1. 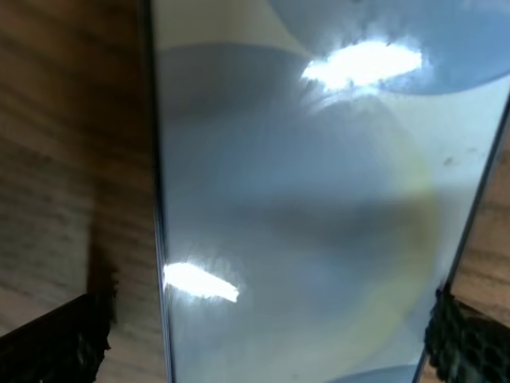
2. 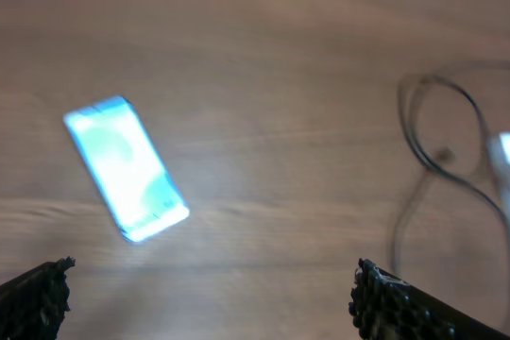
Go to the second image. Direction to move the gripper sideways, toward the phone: left.
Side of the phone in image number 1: right.
